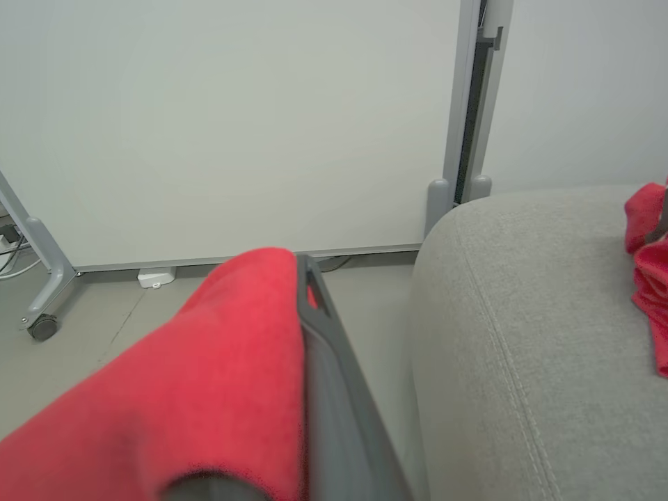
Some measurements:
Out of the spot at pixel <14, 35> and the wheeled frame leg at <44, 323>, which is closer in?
the spot at pixel <14, 35>

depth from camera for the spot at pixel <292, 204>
28.6 inches

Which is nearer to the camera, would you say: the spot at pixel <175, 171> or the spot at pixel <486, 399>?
the spot at pixel <486, 399>

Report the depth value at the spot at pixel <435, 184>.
27.6 inches

